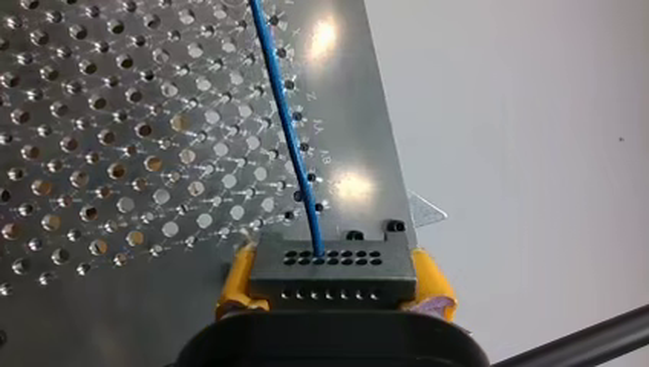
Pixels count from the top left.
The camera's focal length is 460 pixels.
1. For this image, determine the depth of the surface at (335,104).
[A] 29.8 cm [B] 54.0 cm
[A]
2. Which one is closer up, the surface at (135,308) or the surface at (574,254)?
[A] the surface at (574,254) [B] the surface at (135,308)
[B]
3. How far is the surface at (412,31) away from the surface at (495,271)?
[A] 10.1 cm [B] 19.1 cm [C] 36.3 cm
[B]
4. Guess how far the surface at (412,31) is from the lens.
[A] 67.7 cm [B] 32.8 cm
[B]
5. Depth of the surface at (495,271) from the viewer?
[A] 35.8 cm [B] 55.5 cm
[A]
